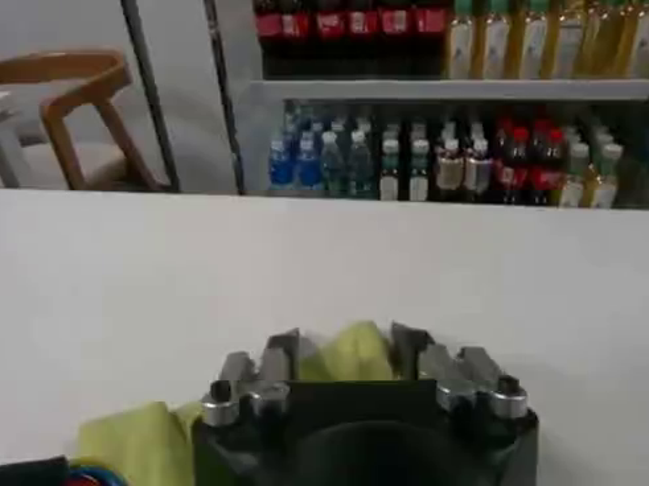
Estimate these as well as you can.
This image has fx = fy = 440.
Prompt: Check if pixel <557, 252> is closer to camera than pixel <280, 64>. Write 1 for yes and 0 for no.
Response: 1

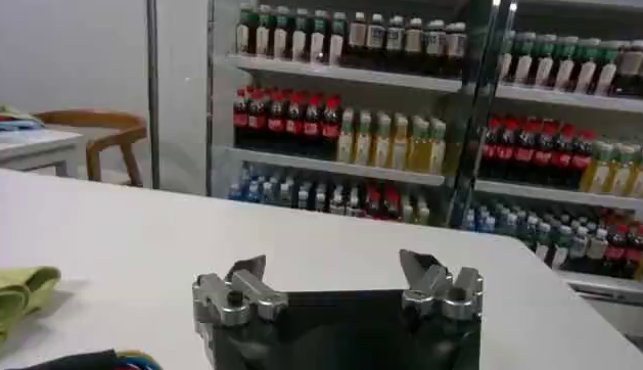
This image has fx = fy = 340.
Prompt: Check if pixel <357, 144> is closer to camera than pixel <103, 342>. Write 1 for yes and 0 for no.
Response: 0

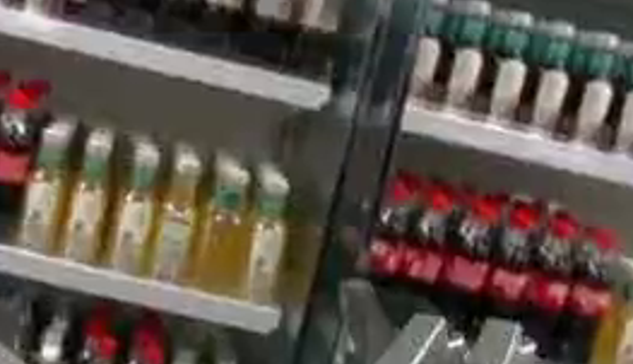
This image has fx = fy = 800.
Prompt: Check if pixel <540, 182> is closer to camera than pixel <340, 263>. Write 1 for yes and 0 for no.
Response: 0

